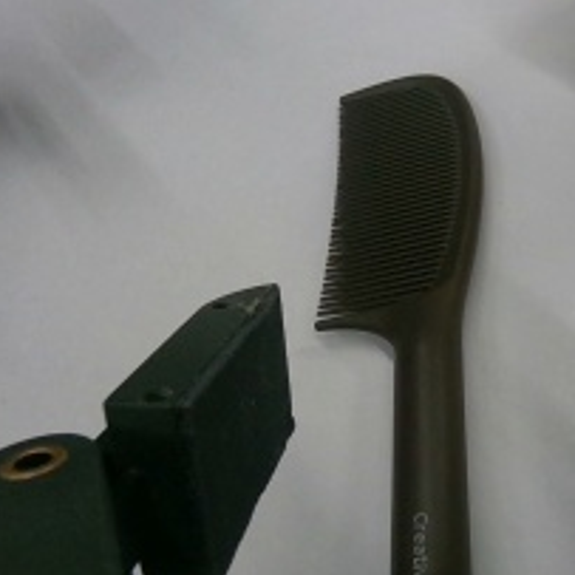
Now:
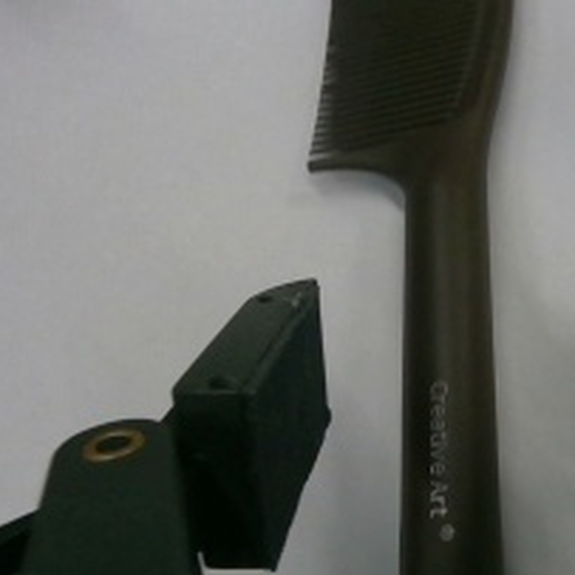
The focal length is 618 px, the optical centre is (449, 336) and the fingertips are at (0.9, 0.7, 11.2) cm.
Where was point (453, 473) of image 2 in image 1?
out of view
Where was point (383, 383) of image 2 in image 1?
[377, 509]
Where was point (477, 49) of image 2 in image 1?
[453, 230]
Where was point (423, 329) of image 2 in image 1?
[408, 467]
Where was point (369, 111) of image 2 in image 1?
[366, 280]
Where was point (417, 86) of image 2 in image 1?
[405, 260]
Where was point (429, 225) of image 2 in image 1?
[413, 378]
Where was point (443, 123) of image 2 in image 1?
[426, 291]
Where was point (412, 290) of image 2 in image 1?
[399, 432]
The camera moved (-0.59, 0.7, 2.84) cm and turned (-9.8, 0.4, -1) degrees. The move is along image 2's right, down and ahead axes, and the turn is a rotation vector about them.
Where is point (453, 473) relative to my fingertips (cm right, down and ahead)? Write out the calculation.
In image 1: out of view, so can't triangulate
Depth ≈ 10.9 cm
Right of the camera = (x − centre x) × depth ÷ focal length = (453 − 449) × 10.9 ÷ 618 = 0.1 cm
Down from the camera = (y − centre y) × depth ÷ focal length = (473 − 336) × 10.9 ÷ 618 = 2.4 cm
Offset = (right, down, depth) − fingertips = (0.1, 2.4, 10.9) − (0.9, 0.7, 11.2) = (-0.8, 1.7, -0.3) cm
Would the fingertips close on that exact spot? maybe
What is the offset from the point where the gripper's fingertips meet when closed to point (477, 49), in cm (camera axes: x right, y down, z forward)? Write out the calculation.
In image 1: (453, 230)
Lens distortion: small
With the camera's turn undone = (453, 230) rotated by (9.8, -0.4, 1) degrees = (452, 117)
Disparity in y = 117 − 49 = 68 px
Pixels from centre = 117 − 336 = -219 px
Depth = (focal length × move down − pixels from centre × move ahead) ÷ disparity = (618 × 0.7 − (-219) × 2.84) ÷ 68 = (432.6 − (-621.96)) ÷ 68 = 1054.56 ÷ 68 = 15.5 cm
Right of the camera = (x − centre x) × depth ÷ focal length = (477 − 449) × 15.5 ÷ 618 = 0.7 cm
Down from the camera = (y − centre y) × depth ÷ focal length = (49 − 336) × 15.5 ÷ 618 = -7.2 cm
Offset = (right, down, depth) − fingertips = (0.7, -7.2, 15.5) − (0.9, 0.7, 11.2) = (-0.2, -7.9, 4.3) cm
Would the fingertips close on that exact spot? no
